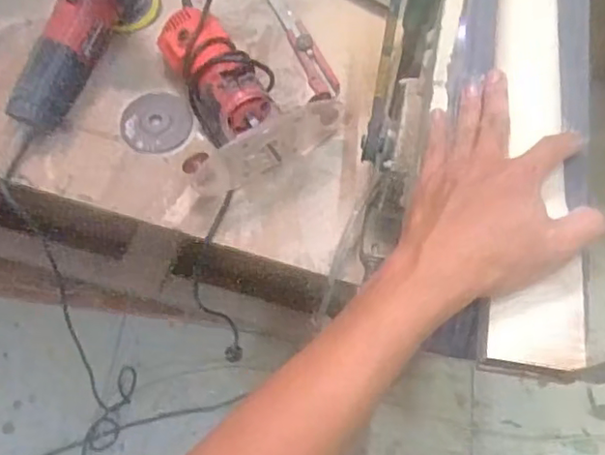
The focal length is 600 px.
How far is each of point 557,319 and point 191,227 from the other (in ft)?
1.476

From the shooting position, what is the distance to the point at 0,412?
127.3 centimetres

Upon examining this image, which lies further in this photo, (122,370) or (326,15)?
(122,370)

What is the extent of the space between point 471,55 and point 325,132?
0.292m

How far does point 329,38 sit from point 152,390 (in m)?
0.864

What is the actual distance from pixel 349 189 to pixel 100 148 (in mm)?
311

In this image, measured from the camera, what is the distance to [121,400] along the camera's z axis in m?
1.270

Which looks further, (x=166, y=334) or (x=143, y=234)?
(x=166, y=334)

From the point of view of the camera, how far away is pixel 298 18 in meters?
0.835

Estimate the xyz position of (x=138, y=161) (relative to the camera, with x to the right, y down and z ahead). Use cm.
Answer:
(-20.1, -8.1, 74.2)

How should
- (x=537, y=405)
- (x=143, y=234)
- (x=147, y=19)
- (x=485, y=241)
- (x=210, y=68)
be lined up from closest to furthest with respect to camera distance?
1. (x=485, y=241)
2. (x=210, y=68)
3. (x=147, y=19)
4. (x=143, y=234)
5. (x=537, y=405)

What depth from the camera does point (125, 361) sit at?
1.325 meters

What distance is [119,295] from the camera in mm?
1357

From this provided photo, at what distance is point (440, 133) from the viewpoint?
0.443 m

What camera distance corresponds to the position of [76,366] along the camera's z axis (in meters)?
1.273

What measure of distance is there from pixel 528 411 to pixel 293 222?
87.5 cm

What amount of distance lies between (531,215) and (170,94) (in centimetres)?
54.3

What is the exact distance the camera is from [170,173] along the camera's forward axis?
28.88 inches

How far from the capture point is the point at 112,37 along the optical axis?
776 millimetres

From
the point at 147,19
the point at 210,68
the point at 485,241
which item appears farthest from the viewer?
the point at 147,19

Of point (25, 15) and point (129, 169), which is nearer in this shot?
point (129, 169)

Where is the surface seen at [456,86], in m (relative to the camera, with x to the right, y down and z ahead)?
(0.120, -0.109, 0.468)

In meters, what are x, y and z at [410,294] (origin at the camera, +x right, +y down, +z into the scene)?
(0.060, 0.037, 0.334)
